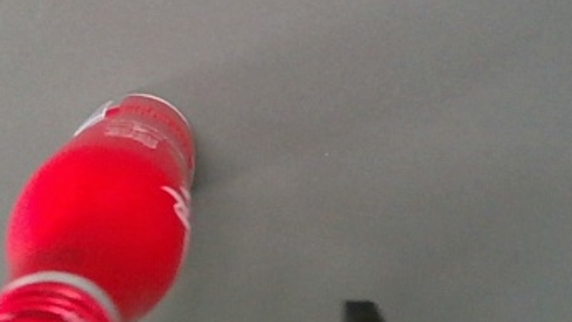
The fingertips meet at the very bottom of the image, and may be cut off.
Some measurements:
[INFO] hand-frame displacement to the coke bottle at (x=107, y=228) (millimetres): left by 13, up by 25, back by 7
